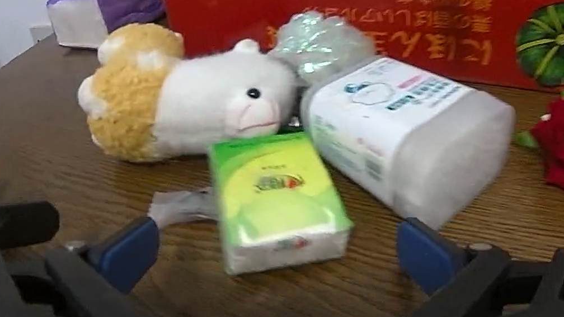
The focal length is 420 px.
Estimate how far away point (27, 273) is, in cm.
7.3
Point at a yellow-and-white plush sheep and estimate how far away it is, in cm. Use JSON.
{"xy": [188, 95], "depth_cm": 20.9}
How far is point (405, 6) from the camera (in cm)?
23.8
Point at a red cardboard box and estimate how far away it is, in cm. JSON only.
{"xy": [390, 17], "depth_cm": 24.7}
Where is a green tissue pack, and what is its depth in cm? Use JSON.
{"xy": [272, 201], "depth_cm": 16.4}
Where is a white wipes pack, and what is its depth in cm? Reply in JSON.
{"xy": [396, 128], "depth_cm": 16.1}
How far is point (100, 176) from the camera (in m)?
0.231
